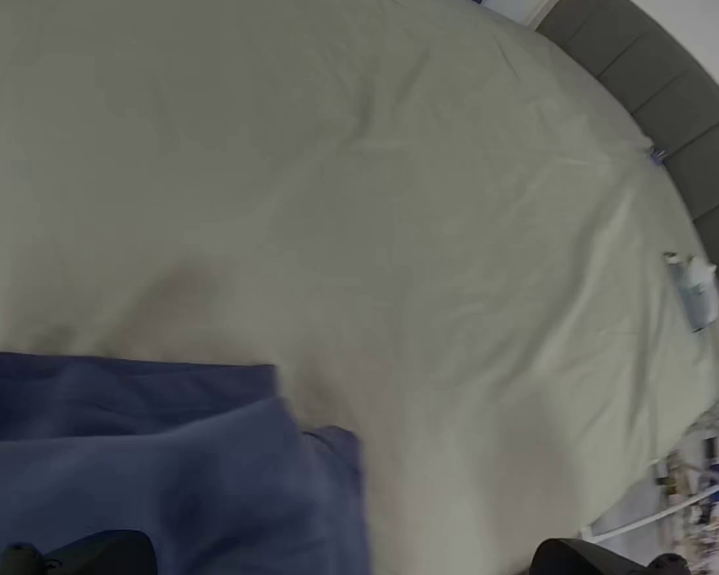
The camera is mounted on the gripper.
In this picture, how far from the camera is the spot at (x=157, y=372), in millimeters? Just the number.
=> 143
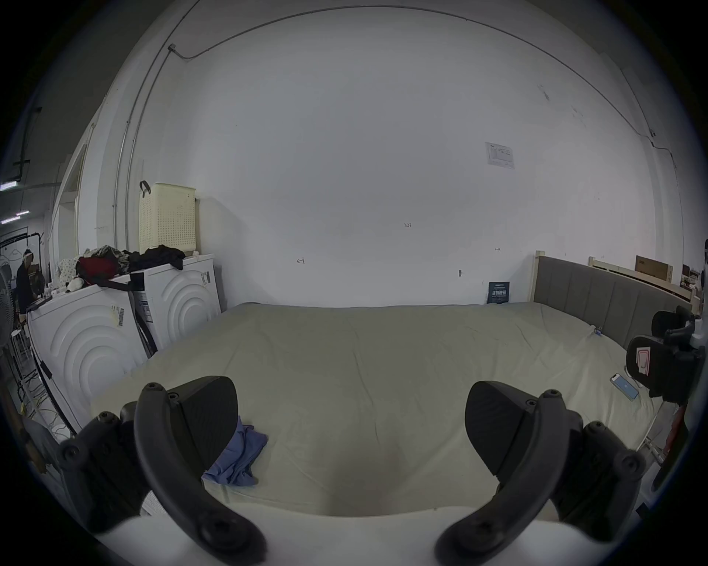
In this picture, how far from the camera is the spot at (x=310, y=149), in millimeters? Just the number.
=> 1079
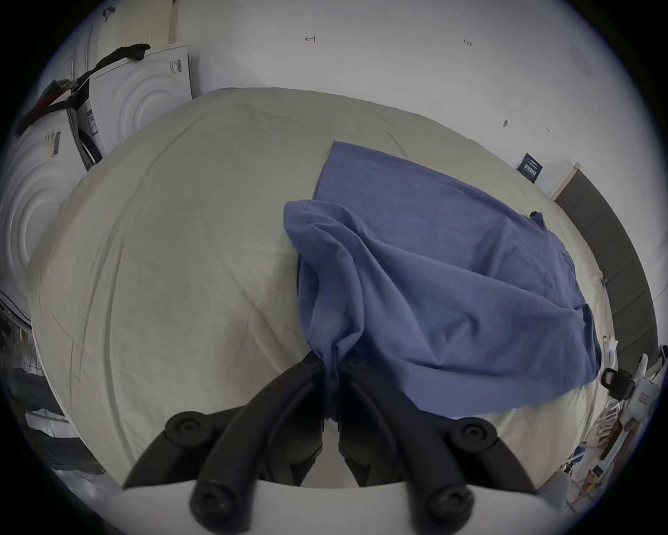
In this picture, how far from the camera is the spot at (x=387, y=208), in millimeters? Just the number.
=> 201
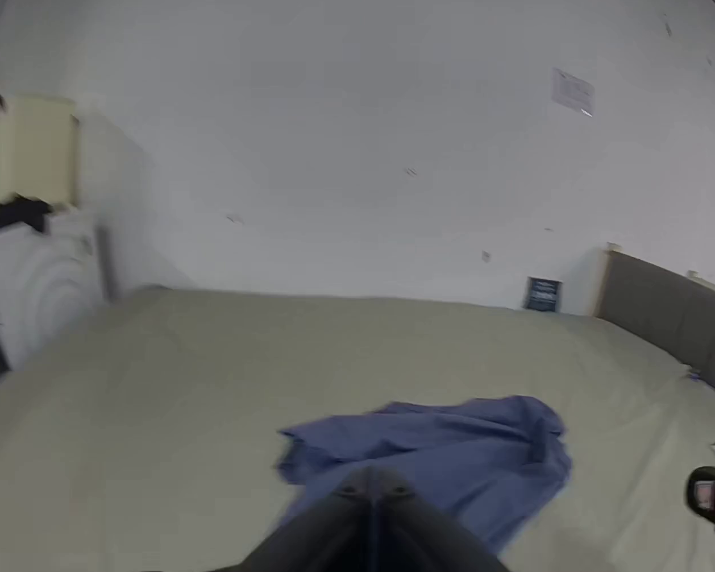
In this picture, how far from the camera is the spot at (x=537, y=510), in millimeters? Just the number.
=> 311
